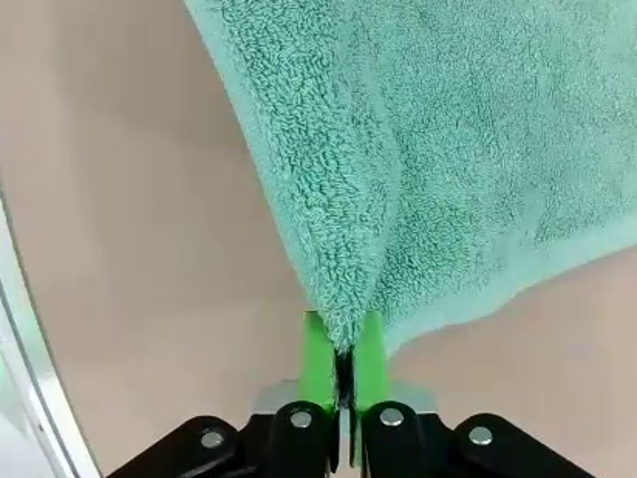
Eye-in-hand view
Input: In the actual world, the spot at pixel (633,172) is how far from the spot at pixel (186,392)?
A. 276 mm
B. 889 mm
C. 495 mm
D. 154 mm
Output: A
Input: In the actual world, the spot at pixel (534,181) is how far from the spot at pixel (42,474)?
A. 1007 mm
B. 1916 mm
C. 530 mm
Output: C
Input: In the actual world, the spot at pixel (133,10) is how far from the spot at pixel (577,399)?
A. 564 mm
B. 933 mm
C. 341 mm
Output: C
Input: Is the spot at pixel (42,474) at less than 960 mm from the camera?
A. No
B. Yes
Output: B
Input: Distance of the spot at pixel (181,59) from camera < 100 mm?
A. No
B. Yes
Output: A
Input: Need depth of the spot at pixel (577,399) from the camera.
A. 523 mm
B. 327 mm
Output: B
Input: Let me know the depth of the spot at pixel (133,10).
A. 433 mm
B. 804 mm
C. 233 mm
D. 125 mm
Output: C
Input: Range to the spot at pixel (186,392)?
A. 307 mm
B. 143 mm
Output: A
